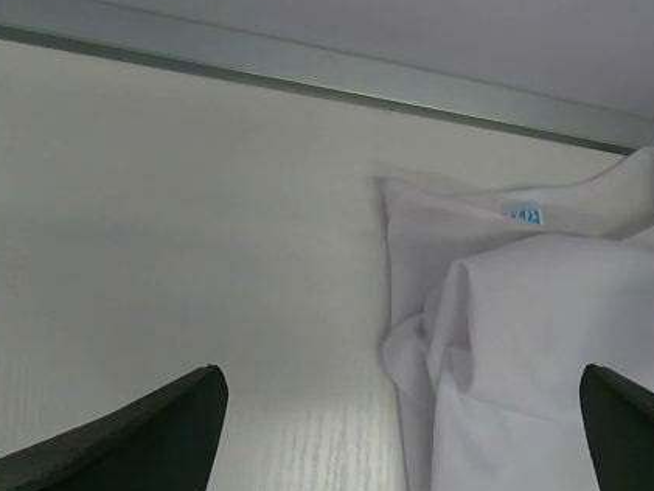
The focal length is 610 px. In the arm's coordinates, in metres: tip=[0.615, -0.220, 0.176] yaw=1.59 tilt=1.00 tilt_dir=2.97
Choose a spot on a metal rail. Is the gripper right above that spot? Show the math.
Metal rail: pixel (218, 50)
Spot straight below the gripper: (314, 368)
Offset right in the image ≈ -0.050 m
Offset up in the image ≈ 0.157 m
Image right, in the arm's axes = (cos(yaw), sin(yaw)) = (cos(1.59), sin(1.59)) = (-0.019, 1.000)
Image up, in the arm's axes = (-sin(yaw), cos(yaw)) = (-1.000, -0.019)
Move = offset right * image right + offset up * image up = -0.050 * (-0.019, 1.000) + 0.157 * (-1.000, -0.019) = (-0.156, -0.053) m
New position = tip + move = (0.615, -0.220) + (-0.156, -0.053) = (0.459, -0.273) m
Length of the move = sqrt((-0.156)^2 + (-0.053)^2) = 0.165 m
Lined up (within 0.02 m)? 0.165 >= 0.02, so no
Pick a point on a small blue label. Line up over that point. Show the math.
Small blue label: pixel (525, 213)
Spot straight below the gripper: (314, 368)
Offset right in the image ≈ 0.115 m
Offset up in the image ≈ 0.085 m
Image right, in the arm's axes = (cos(yaw), sin(yaw)) = (cos(1.59), sin(1.59)) = (-0.019, 1.000)
Image up, in the arm's axes = (-sin(yaw), cos(yaw)) = (-1.000, -0.019)
Move = offset right * image right + offset up * image up = 0.115 * (-0.019, 1.000) + 0.085 * (-1.000, -0.019) = (-0.087, 0.113) m
New position = tip + move = (0.615, -0.220) + (-0.087, 0.113) = (0.528, -0.107) m
Length of the move = sqrt((-0.087)^2 + 0.113^2) = 0.143 m
Lined up before the move (within 0.02 m)? 0.143 >= 0.02, so no
